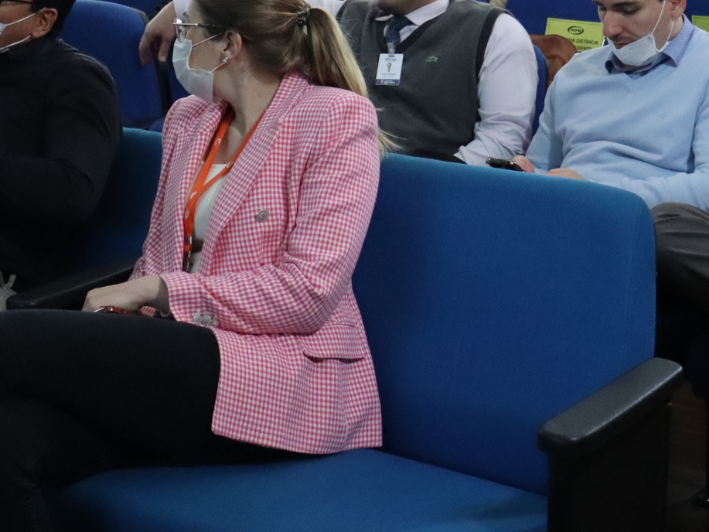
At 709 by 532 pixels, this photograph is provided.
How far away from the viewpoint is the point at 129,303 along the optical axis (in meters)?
2.31

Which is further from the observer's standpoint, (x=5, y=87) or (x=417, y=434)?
(x=5, y=87)

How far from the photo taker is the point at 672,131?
2.85 m

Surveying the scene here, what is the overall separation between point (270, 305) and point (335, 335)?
0.40 feet

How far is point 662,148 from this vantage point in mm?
2863

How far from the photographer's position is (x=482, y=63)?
3.28m

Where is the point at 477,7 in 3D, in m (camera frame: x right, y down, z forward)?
(0.28, -0.58, 3.33)

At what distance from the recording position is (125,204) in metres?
2.75

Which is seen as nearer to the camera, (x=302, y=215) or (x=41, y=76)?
(x=302, y=215)

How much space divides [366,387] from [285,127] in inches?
16.5

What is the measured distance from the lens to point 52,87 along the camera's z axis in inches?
108

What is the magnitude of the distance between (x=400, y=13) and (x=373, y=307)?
1256mm

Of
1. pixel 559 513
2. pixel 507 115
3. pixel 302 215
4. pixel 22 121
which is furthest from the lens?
pixel 507 115

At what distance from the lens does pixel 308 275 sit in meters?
2.18

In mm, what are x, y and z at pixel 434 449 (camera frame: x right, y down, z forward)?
(123, 275, 2278)

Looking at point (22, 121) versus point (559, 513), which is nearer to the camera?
point (559, 513)

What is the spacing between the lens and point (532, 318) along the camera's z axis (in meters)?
2.13

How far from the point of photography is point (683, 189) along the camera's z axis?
276 centimetres

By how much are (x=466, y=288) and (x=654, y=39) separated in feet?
2.98

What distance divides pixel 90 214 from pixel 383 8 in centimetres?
105

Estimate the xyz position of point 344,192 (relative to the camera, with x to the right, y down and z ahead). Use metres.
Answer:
(-0.01, -0.11, 2.23)

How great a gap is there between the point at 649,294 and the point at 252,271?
0.59 metres

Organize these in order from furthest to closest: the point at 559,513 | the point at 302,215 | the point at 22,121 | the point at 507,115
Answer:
the point at 507,115
the point at 22,121
the point at 302,215
the point at 559,513
